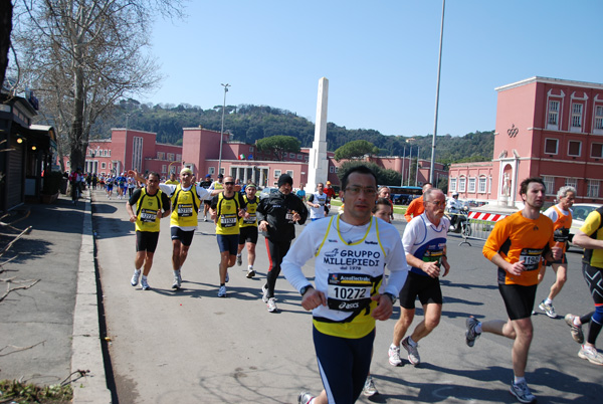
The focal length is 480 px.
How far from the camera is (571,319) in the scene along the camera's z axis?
5855 mm

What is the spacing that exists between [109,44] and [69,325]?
6955 millimetres

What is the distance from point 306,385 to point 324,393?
128 cm

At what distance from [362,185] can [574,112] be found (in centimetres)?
5733

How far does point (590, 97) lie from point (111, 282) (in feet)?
187

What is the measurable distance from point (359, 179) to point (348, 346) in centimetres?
104

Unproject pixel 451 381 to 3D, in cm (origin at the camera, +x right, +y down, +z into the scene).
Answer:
(142, 170, 454)

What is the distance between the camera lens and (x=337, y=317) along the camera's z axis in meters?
2.97

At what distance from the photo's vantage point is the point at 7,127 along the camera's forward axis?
15602mm

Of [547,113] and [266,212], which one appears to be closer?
[266,212]

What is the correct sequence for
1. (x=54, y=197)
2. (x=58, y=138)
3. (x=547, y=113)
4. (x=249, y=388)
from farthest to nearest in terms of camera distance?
(x=547, y=113), (x=58, y=138), (x=54, y=197), (x=249, y=388)

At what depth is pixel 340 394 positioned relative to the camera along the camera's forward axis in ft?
9.36

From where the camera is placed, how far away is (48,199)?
24.4 meters

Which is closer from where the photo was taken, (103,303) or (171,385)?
(171,385)

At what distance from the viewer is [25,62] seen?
1389 cm

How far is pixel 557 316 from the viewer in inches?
288

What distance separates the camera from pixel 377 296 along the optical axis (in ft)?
9.93

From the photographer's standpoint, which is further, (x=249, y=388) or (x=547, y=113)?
(x=547, y=113)

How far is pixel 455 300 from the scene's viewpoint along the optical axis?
813 cm

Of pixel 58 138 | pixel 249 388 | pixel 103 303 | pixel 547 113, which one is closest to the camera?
pixel 249 388

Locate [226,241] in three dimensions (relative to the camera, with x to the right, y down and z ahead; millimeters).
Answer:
(-1239, 657, 7938)

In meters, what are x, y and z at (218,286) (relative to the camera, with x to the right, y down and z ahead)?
(-1.45, 1.49, 8.41)

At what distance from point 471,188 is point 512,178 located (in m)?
13.1
